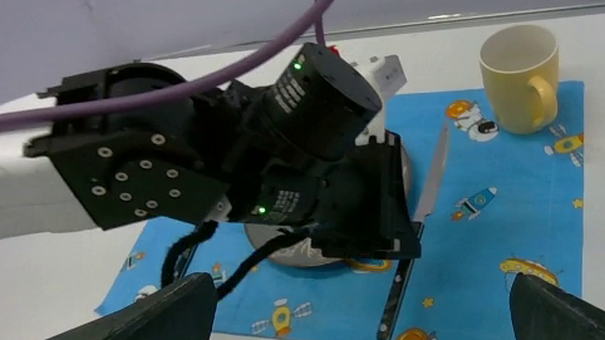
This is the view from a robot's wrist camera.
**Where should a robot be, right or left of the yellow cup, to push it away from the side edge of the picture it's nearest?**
Right.

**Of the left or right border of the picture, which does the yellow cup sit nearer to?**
Right.

